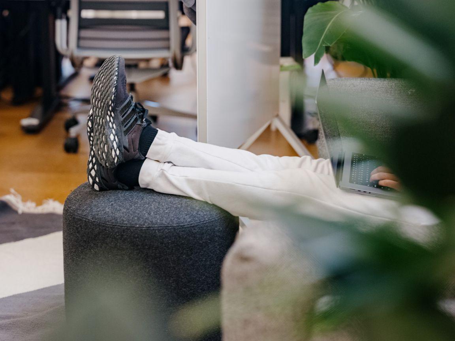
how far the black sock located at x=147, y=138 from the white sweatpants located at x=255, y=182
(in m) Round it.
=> That's roughly 0.39 m.
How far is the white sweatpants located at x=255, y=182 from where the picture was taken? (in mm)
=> That's 2200 mm.
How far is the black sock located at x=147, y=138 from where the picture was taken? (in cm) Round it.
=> It's about 239 cm away.
